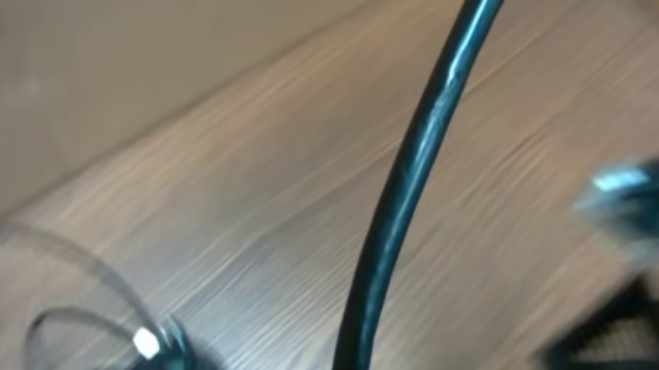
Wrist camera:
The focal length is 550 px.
Give the 3D distance separating point [545, 146] and point [627, 323]. In cm, please. Digits only.
39.5

Compute the depth of point [544, 148] in camera coordinates. In cm, please. Digits only.
62.4

Please report the distance between the lens and point [627, 323]. In cm, please. Digits only.
26.2

distance from camera to point [584, 171] in cm? Digits only.
61.8

Is point [505, 240] less than 34 centimeters away from where the picture was taken?
No.

